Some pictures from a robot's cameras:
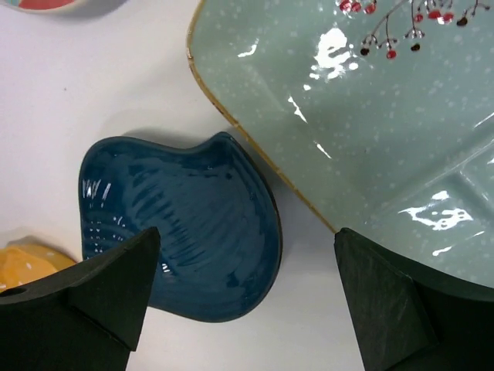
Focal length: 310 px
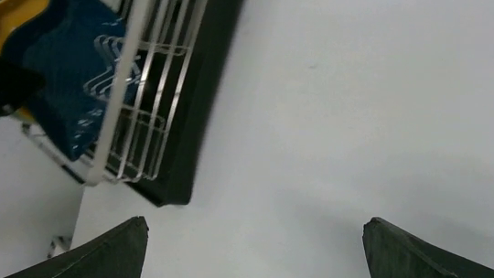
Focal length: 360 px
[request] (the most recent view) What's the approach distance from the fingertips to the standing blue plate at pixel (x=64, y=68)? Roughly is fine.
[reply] 32 cm from the fingertips.
